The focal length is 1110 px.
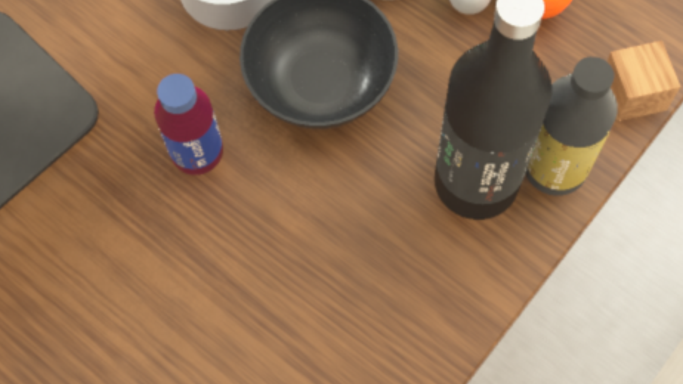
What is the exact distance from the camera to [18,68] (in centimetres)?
103.3

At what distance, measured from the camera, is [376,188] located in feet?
3.261

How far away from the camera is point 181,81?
0.898 meters

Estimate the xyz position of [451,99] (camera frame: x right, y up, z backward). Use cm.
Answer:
(8.1, 6.8, -81.8)

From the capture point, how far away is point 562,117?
866 mm

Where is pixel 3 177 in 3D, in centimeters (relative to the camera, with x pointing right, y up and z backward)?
(-30.4, 1.3, -99.3)

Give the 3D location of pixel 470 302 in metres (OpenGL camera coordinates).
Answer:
(0.110, -0.094, -0.954)

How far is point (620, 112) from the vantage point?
999mm

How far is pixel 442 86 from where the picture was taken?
1029 mm

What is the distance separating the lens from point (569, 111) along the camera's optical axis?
2.817ft

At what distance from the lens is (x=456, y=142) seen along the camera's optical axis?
2.817 ft

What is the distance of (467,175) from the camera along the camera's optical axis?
894 millimetres
